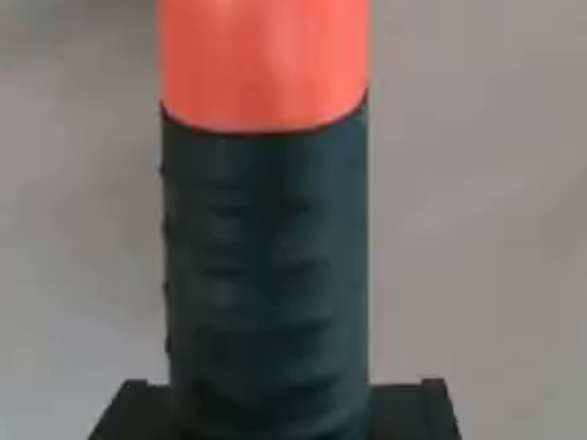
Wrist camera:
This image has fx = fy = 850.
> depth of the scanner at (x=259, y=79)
9.0 centimetres
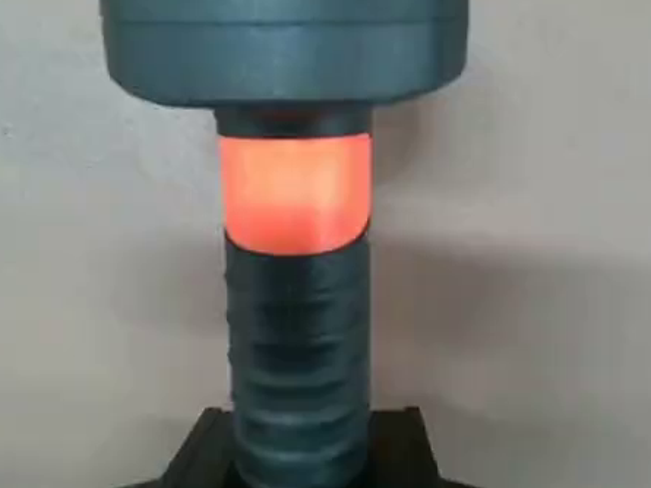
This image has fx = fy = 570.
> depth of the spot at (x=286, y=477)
10.4 centimetres
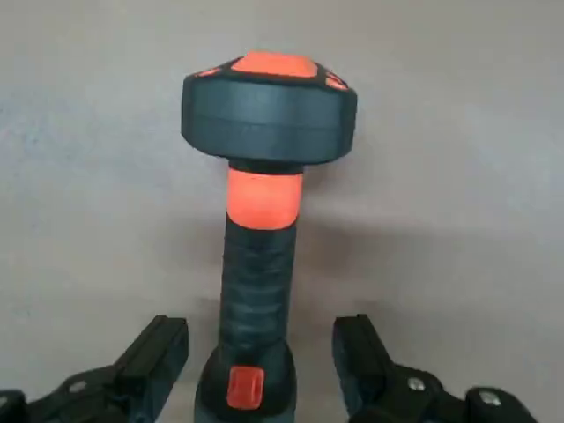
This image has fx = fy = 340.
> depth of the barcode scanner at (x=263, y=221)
13.4 centimetres
